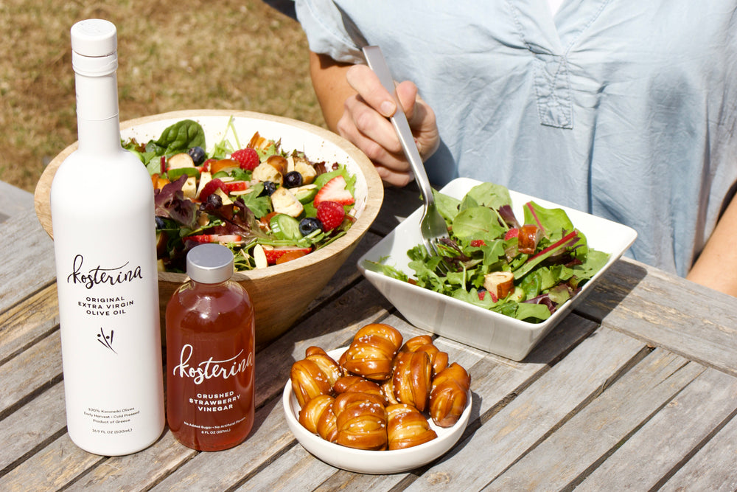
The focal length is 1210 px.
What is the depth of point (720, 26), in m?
1.111
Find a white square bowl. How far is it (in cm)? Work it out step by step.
Pixel: (471, 315)
Opposite edges: (385, 295), (632, 242)
Size in the image = sqrt((632 - 385)^2 + (295 - 242)^2) = 253 px
Real size ≈ 19.9 cm
Distance = focal length * real size / size in the image = 1210 * 19.9 / 253 = 95.2 cm
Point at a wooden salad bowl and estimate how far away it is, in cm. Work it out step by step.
Pixel: (281, 278)
Opposite edges: (75, 142), (355, 246)
Size in the image = sqrt((355 - 75)^2 + (246 - 142)^2) = 299 px
Real size ≈ 23.2 cm
Distance = focal length * real size / size in the image = 1210 * 23.2 / 299 = 93.9 cm
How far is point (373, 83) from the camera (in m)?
1.081
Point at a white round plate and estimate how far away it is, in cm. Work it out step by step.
Pixel: (371, 456)
Opposite edges: (292, 431), (446, 451)
Size in the image = sqrt((446 - 292)^2 + (451 - 431)^2) = 155 px
Real size ≈ 10.6 cm
Distance = focal length * real size / size in the image = 1210 * 10.6 / 155 = 82.7 cm
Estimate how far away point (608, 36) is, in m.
1.146
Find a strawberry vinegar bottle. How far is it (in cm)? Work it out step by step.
Pixel: (209, 353)
Opposite edges: (209, 244), (211, 449)
Size in the image = sqrt((211 - 209)^2 + (449 - 244)^2) = 205 px
Real size ≈ 13.6 cm
Distance = focal length * real size / size in the image = 1210 * 13.6 / 205 = 80.3 cm
